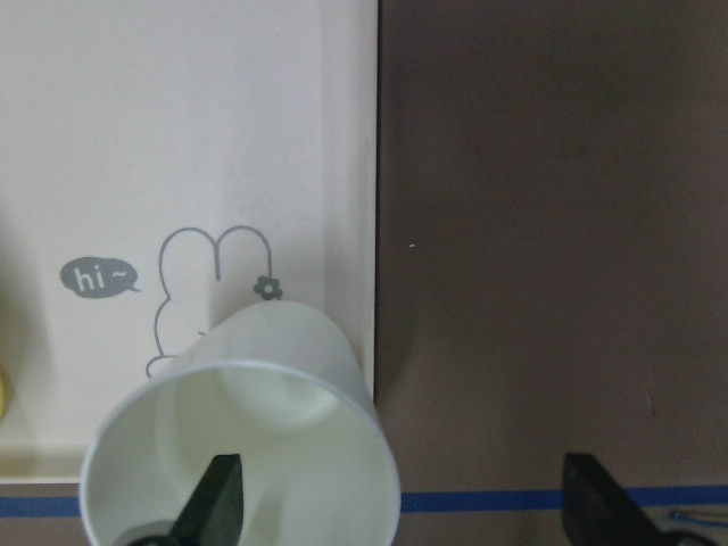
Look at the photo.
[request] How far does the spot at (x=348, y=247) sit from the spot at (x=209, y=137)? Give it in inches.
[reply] 2.5 in.
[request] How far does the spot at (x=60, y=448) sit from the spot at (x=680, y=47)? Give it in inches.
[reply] 11.2 in.
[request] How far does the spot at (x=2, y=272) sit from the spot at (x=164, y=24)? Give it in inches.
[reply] 4.3 in.
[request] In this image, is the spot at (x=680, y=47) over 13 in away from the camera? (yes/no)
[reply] No.
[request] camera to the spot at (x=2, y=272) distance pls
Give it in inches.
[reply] 7.8 in.
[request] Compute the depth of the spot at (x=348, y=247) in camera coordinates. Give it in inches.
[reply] 7.9 in.
